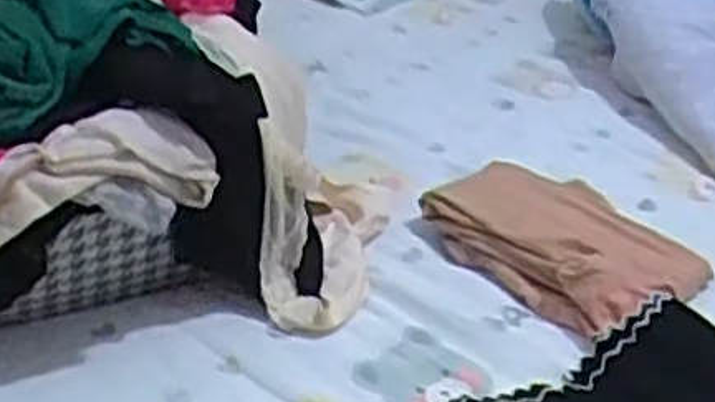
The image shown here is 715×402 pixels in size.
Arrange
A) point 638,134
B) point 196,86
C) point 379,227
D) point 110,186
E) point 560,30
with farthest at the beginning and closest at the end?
1. point 560,30
2. point 638,134
3. point 379,227
4. point 196,86
5. point 110,186

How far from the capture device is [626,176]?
115.1 cm

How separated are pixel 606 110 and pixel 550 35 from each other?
8.81 inches

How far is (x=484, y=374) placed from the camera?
33.91 inches

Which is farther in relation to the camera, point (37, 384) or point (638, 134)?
point (638, 134)

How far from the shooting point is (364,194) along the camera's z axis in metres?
1.06

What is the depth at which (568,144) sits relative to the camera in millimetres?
1222

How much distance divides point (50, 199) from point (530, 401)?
0.38 m

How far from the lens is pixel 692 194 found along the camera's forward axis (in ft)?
3.65

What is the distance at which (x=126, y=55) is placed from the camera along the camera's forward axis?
0.85 metres

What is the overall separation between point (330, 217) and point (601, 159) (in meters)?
0.37

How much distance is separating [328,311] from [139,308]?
16.1 cm

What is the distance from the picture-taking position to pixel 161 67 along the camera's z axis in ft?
2.80

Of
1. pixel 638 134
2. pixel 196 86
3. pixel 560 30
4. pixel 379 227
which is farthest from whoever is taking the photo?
pixel 560 30

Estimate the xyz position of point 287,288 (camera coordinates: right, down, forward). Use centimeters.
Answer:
(-5.9, 7.4, 91.1)

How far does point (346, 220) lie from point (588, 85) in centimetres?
51.2

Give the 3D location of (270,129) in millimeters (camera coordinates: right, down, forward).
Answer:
(-70, -57, 877)

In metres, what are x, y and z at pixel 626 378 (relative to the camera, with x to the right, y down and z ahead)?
(0.212, 0.140, 0.840)

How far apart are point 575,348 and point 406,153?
359 mm

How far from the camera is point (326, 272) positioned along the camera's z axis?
95.0 cm

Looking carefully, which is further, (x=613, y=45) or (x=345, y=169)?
(x=613, y=45)

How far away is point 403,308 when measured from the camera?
938 mm

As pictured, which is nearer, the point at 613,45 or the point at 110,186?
the point at 110,186
